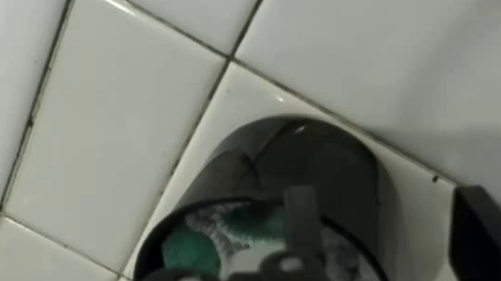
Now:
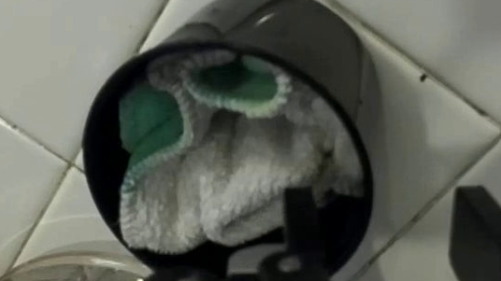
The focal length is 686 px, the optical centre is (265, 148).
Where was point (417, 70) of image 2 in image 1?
[429, 172]
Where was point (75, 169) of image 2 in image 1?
[124, 279]
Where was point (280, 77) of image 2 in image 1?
hidden
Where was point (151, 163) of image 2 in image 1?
out of view
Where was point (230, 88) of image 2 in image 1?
[258, 223]
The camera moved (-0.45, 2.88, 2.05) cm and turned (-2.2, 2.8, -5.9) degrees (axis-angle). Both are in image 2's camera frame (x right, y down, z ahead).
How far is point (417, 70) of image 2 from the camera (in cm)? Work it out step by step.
Same point in image 1: (429, 172)
Lens distortion: small
Without the rotation = (429, 172) rotated by (2.2, -2.8, 5.9) degrees = (392, 160)
Parallax in y = 160 - 70 = 90 px
Pixels from centre = 160 - 148 = 12 px
Depth = (focal length × move down - pixels from centre × move ahead) / parallax = (686 × 2.88 - 12 × 2.05) / 90 = (1975.68 - 24.6) / 90 = 1951.08 / 90 = 21.7 cm
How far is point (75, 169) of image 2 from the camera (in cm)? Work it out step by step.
Same point in image 1: (124, 279)
Lens distortion: small
Without the rotation = (124, 279) rotated by (2.2, -2.8, 5.9) degrees = (78, 236)
Parallax in y = 236 - 169 = 67 px
Pixels from centre = 236 - 148 = 88 px
Depth = (focal length × move down - pixels from centre × move ahead) / parallax = (686 × 2.88 - 88 × 2.05) / 67 = (1975.68 - 180.4) / 67 = 1795.28 / 67 = 26.8 cm
